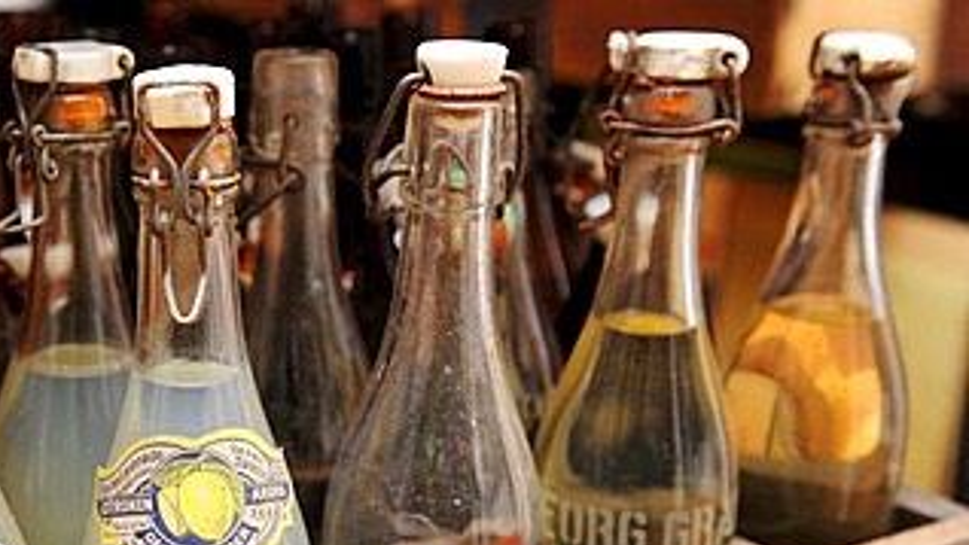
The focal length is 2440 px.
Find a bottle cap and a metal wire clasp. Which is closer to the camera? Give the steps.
Bottle cap: at (677, 53), depth: about 78.6 cm
Metal wire clasp: at (190, 199), depth: about 71.3 cm
Depths: 71.3 < 78.6
Answer: metal wire clasp
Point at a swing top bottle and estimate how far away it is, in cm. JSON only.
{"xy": [830, 324], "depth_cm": 91.9}
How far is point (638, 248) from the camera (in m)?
0.845
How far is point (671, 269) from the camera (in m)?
0.848
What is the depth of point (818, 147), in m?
0.896
